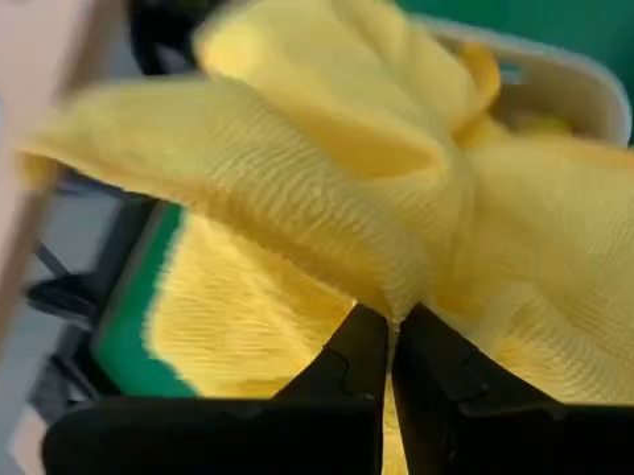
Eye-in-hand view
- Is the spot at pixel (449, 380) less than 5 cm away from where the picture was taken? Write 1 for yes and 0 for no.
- 0
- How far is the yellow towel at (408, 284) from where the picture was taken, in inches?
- 3.9 in
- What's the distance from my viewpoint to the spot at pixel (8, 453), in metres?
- 0.490 m
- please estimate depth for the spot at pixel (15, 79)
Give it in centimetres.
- 37.8 cm
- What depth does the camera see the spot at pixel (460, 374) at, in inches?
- 2.5 in
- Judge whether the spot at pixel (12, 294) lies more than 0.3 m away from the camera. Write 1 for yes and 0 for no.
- 1
